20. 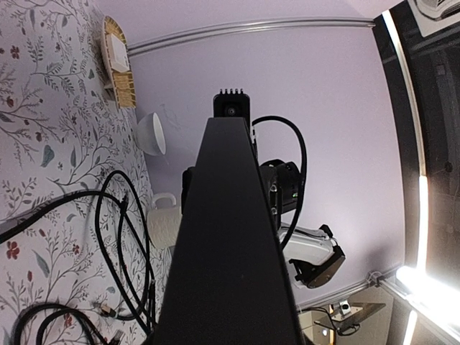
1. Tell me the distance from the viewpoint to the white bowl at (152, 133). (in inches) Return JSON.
{"estimate_in": 23.3}
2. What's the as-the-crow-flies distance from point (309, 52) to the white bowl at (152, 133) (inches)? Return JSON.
{"estimate_in": 23.6}
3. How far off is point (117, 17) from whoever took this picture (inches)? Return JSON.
{"estimate_in": 19.8}
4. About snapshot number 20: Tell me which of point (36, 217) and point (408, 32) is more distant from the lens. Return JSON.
{"estimate": "point (408, 32)"}
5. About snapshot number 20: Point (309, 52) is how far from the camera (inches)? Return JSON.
{"estimate_in": 30.1}
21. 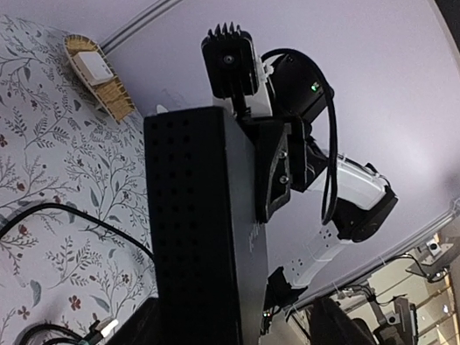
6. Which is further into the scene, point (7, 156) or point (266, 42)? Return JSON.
{"estimate": "point (266, 42)"}
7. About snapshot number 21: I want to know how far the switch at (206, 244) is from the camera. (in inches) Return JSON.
{"estimate_in": 3.3}
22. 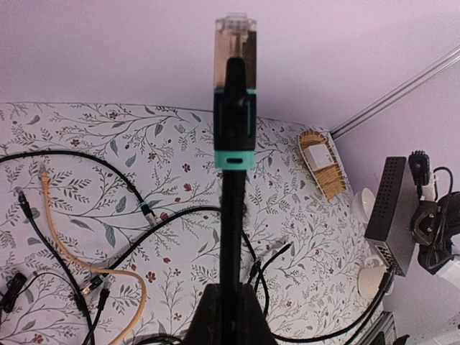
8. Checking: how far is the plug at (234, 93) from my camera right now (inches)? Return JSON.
{"estimate_in": 2.4}
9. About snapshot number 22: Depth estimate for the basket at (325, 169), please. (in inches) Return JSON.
{"estimate_in": 27.7}
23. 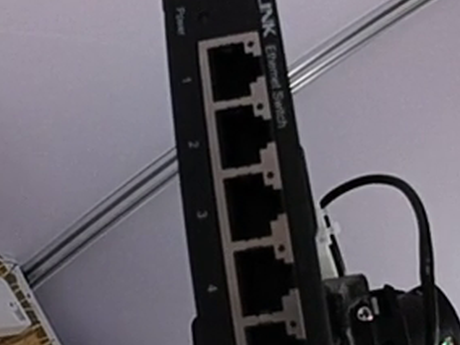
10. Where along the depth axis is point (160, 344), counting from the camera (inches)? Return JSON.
{"estimate_in": 31.0}
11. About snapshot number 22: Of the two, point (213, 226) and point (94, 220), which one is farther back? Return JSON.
{"estimate": "point (213, 226)"}
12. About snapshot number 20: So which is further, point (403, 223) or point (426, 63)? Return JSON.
{"estimate": "point (426, 63)"}
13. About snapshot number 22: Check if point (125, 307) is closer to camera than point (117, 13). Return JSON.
{"estimate": false}
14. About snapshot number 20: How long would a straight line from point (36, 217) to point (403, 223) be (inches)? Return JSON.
{"estimate_in": 45.7}
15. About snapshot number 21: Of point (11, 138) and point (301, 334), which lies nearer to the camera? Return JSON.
{"estimate": "point (11, 138)"}
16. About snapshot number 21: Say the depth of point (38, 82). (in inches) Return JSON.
{"estimate_in": 15.5}
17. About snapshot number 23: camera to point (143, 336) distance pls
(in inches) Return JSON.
{"estimate_in": 31.4}
